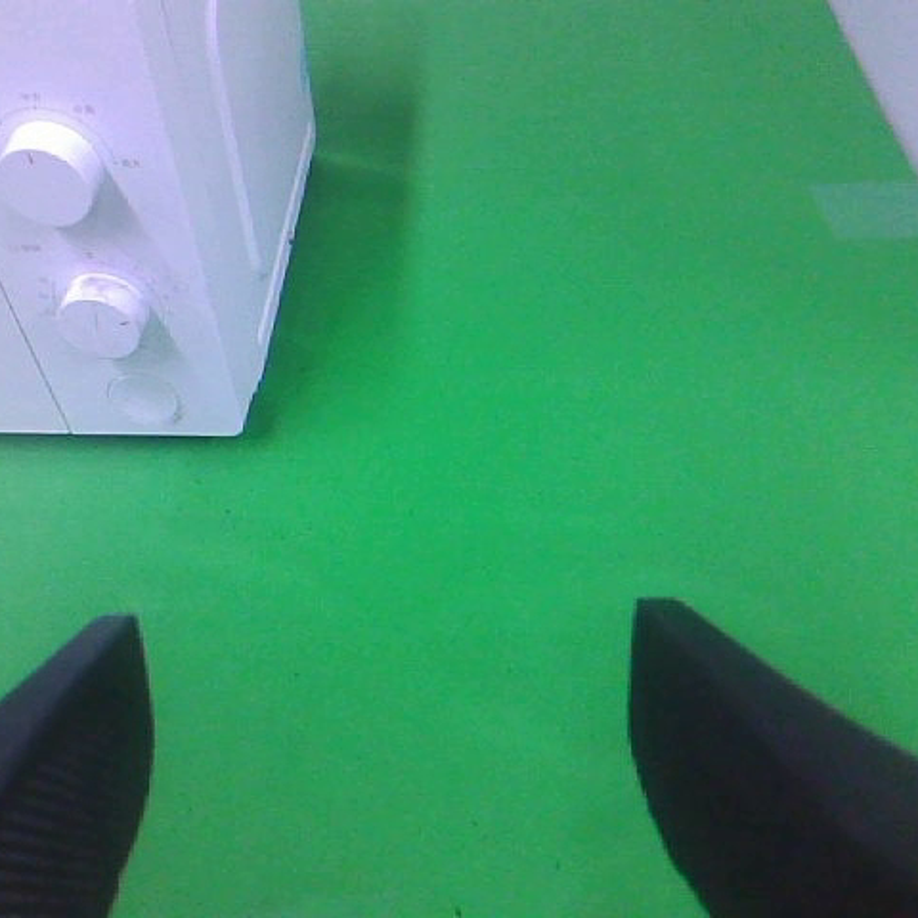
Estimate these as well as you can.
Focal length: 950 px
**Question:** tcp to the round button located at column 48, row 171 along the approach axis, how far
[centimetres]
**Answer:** 27.3 cm

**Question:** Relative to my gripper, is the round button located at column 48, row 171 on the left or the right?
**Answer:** Left

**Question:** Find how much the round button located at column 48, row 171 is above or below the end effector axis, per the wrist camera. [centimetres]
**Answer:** Up: 3.2 cm

